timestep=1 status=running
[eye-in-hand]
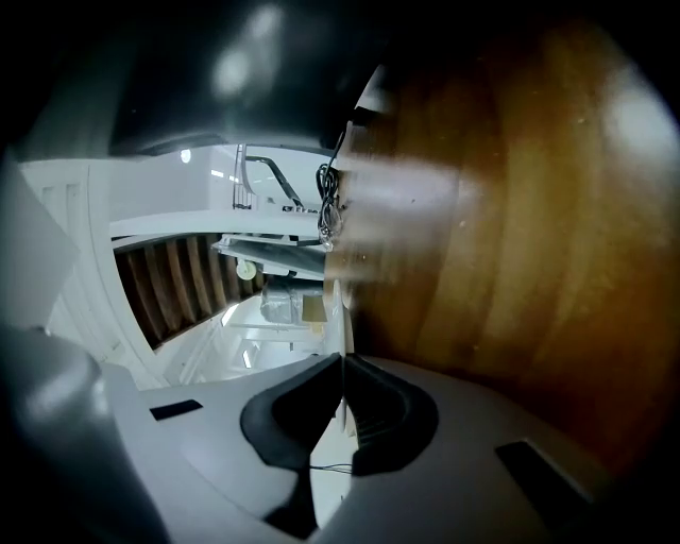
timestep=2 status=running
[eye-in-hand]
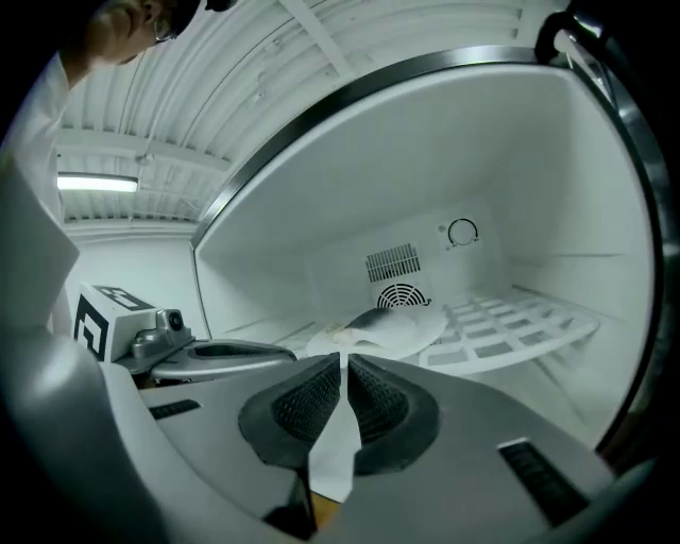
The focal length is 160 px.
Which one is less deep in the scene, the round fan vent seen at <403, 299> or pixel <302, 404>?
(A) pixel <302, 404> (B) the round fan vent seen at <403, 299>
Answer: A
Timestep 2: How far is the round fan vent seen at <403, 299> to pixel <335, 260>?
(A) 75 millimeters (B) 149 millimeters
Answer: B
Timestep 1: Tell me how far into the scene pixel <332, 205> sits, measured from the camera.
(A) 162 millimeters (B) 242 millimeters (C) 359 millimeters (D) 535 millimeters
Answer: C
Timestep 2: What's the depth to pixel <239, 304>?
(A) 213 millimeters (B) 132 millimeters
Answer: A
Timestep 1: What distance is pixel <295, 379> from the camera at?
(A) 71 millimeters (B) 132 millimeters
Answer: A
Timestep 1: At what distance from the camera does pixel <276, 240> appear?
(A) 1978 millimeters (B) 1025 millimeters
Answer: B
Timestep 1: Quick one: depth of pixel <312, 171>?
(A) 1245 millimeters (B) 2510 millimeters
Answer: A
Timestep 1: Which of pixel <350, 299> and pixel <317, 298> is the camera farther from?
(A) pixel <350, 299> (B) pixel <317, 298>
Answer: B
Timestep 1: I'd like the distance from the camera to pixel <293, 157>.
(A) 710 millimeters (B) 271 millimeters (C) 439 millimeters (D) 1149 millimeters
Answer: D
